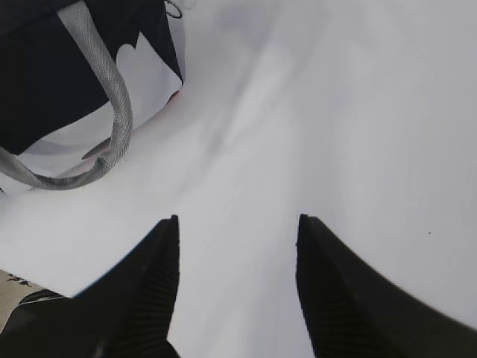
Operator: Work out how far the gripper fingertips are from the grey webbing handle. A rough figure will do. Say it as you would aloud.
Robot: two hundred eight millimetres
